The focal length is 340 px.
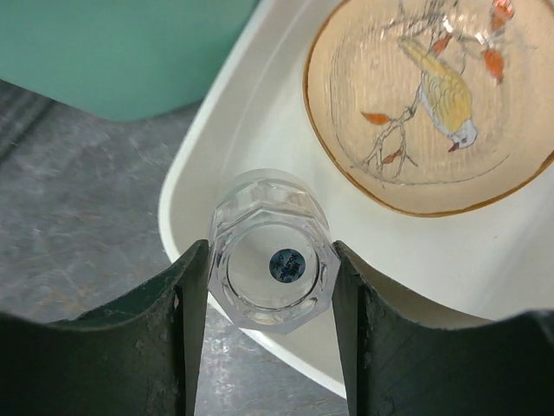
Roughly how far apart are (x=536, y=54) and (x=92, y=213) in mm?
397

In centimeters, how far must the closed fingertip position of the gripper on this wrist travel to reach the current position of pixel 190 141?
11.1

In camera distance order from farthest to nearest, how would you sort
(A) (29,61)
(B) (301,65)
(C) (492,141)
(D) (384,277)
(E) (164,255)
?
(E) (164,255) > (B) (301,65) > (C) (492,141) > (A) (29,61) > (D) (384,277)

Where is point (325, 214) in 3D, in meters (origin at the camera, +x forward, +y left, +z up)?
(0.288, -0.043, -0.005)

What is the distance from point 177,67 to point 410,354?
22.6 centimetres

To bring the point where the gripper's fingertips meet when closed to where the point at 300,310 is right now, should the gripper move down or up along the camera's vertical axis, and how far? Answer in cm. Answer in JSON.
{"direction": "down", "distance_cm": 2.0}

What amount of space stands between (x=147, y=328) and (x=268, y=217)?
57 mm

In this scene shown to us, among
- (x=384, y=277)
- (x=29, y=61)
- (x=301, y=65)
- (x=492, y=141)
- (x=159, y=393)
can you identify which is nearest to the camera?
(x=159, y=393)

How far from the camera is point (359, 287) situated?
9.7cm

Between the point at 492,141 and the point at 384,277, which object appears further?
the point at 492,141

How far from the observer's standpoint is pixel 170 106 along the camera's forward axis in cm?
28.9

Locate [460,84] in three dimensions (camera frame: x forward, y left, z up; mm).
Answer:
(268, -147, 99)

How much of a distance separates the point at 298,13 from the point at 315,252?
203 millimetres

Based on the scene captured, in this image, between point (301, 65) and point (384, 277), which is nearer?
point (384, 277)

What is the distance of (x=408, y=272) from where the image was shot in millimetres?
279

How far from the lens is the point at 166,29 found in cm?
18.7

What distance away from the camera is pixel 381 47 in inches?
10.85

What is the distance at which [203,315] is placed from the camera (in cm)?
12.8

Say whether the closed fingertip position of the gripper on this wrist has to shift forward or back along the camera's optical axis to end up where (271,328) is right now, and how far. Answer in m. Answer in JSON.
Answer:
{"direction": "back", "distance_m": 0.022}

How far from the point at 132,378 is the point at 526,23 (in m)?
0.340

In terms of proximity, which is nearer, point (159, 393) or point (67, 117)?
point (159, 393)

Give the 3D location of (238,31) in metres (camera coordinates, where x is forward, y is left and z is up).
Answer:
(0.221, 0.024, 0.116)

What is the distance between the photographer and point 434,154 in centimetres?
26.8

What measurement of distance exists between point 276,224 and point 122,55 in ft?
0.497

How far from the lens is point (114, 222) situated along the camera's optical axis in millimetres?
315

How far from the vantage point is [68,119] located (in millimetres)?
325

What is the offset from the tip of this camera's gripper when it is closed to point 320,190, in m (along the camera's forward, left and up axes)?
(0.140, -0.041, 0.034)
